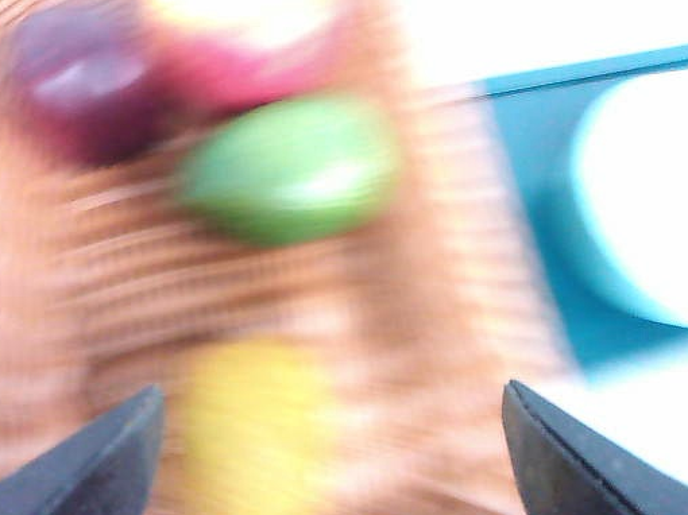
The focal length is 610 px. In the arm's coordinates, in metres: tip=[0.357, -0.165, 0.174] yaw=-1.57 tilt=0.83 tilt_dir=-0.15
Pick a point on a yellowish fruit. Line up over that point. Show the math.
Yellowish fruit: at (255, 436)
Spot straight below the gripper: (294, 466)
Error right in the picture: about -0.013 m
Error up in the picture: about 0.008 m
Picture right, in the arm's axes = (cos(yaw), sin(yaw)) = (cos(-1.57), sin(-1.57)) = (0.001, -1.000)
Picture up, in the arm's axes = (-sin(yaw), cos(yaw)) = (1.000, 0.001)
Move = error right * picture right + error up * picture up = -0.013 * (0.001, -1.000) + 0.008 * (1.000, 0.001) = (0.008, 0.013) m
New position = tip + move = (0.357, -0.165) + (0.008, 0.013) = (0.365, -0.152) m
Distance to move = sqrt(0.008^2 + 0.013^2) = 0.015 m
Already lined up (within 0.02 m)? 0.015 < 0.02, so yes
